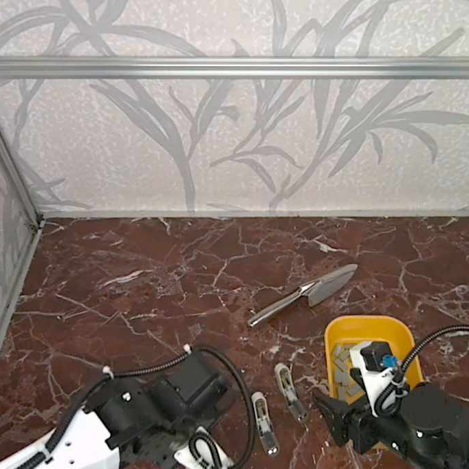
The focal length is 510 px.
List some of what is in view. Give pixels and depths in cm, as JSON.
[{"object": "silver metal trowel", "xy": [318, 289], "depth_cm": 108.6}]
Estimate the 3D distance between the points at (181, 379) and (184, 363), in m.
0.02
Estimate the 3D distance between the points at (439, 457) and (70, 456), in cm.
39.9
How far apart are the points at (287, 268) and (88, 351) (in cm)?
45.4
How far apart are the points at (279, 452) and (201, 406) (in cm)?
32.8
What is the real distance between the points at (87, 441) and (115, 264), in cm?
69.0
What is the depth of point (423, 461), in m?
0.61
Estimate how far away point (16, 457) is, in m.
0.47
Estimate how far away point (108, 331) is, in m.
1.04
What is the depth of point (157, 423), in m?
0.53
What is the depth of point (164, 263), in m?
1.15
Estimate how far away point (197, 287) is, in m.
1.10
